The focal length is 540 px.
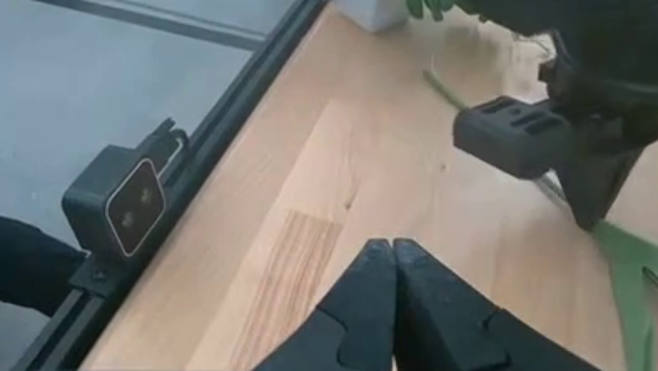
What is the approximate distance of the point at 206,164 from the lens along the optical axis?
366mm

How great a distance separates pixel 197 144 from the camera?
372 mm

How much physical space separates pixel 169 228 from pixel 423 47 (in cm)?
27.2

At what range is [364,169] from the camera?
36.8 cm

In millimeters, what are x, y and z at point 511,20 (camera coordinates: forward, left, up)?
(224, -76, 69)

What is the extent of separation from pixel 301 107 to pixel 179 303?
17.9 cm

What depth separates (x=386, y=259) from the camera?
95 millimetres

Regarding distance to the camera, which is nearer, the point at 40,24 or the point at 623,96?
the point at 623,96

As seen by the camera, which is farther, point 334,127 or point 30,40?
point 30,40

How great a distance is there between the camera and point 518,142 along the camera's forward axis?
260mm

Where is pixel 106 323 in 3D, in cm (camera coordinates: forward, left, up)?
(28.8, 11.8, -7.3)

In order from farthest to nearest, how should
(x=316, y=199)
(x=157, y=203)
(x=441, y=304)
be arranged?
(x=316, y=199) > (x=157, y=203) > (x=441, y=304)

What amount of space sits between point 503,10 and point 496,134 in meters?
0.07

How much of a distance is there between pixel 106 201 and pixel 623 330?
0.924ft

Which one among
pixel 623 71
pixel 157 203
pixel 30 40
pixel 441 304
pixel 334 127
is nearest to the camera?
pixel 441 304

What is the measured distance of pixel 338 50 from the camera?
1.525 feet

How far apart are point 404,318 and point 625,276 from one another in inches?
11.28

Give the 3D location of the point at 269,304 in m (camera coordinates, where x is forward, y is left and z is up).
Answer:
(0.296, 0.032, -0.065)

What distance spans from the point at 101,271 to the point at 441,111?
0.26 m

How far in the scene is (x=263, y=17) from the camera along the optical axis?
1.95m

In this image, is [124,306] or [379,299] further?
[124,306]

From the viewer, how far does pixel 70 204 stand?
270 mm

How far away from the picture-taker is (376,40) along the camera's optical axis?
47.7cm
